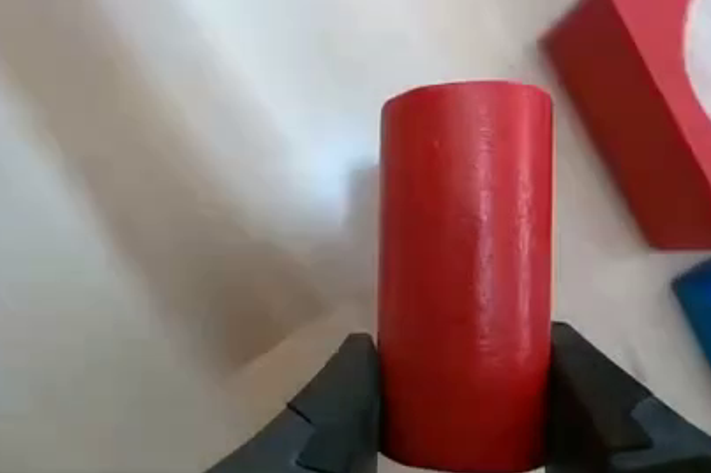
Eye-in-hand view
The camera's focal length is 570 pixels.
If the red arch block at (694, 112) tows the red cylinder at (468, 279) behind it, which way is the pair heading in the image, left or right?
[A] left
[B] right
B
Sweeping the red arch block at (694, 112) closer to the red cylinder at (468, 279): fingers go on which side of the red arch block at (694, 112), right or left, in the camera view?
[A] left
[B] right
B
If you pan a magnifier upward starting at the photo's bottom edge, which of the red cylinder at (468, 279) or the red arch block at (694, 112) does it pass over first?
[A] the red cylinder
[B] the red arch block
A
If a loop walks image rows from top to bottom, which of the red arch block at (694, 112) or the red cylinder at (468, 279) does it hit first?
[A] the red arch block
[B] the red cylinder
A
